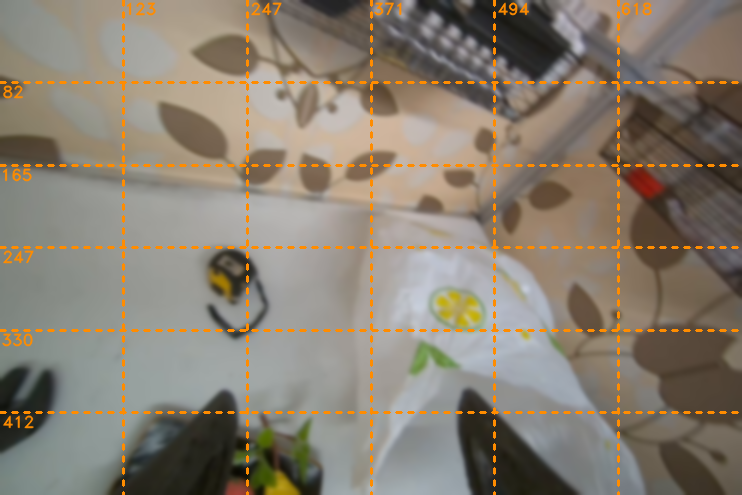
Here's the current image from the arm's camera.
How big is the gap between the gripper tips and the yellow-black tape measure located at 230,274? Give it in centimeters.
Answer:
35.2 cm
